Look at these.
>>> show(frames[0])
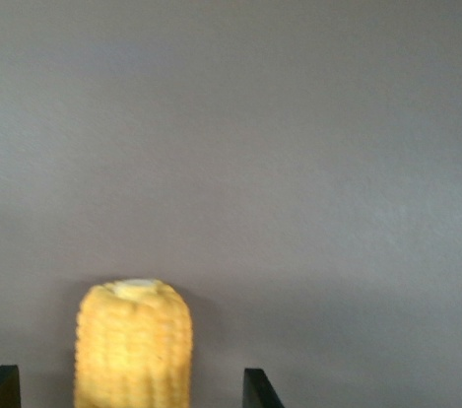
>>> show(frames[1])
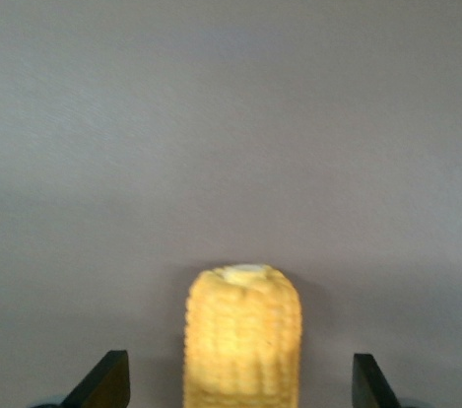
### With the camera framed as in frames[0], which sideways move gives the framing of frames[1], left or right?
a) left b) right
a

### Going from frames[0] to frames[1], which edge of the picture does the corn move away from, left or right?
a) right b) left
b

